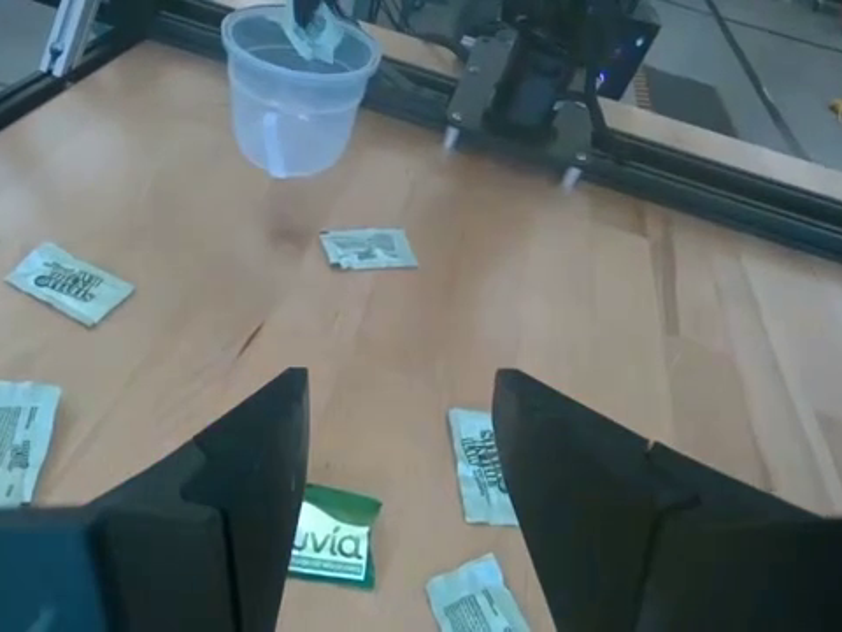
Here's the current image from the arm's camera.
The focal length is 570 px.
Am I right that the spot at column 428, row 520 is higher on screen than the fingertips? no
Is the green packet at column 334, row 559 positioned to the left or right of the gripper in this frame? left
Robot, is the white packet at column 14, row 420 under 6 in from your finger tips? no
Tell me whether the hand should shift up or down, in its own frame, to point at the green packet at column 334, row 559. down
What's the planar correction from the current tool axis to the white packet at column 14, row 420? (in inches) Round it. 6 left, then 3 down
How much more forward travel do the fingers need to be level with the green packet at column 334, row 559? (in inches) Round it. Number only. 3
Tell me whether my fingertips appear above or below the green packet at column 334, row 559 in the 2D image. above
